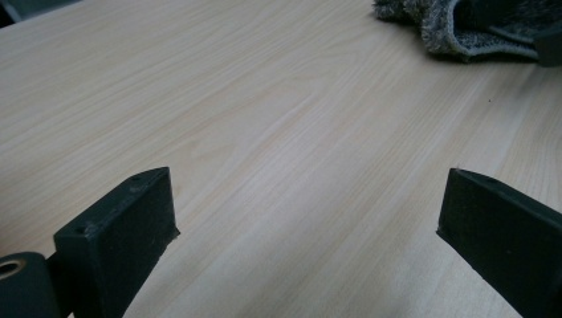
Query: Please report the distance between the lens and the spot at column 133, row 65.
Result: 0.256 m
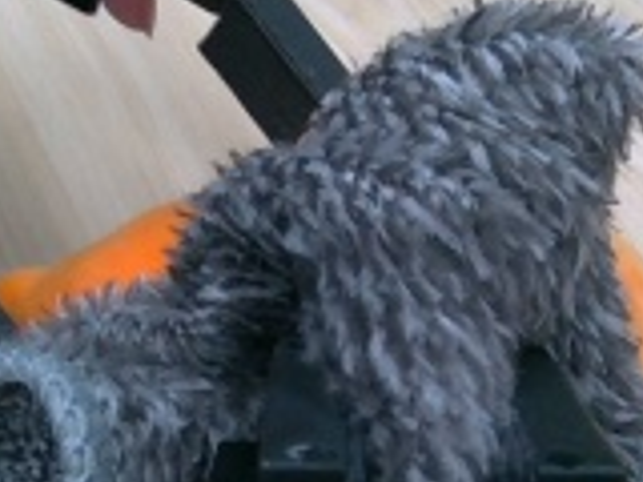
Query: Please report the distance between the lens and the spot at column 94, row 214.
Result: 0.278 m
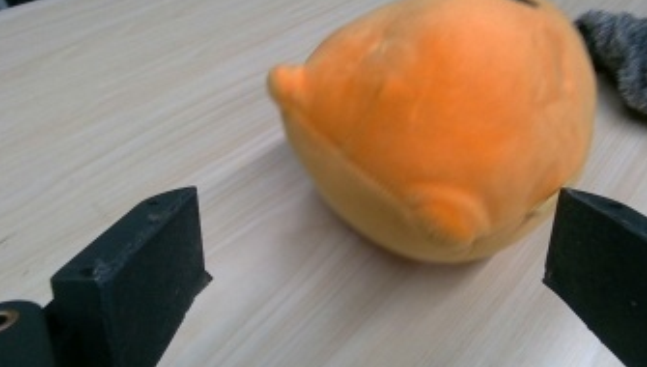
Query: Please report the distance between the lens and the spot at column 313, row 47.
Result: 0.333 m
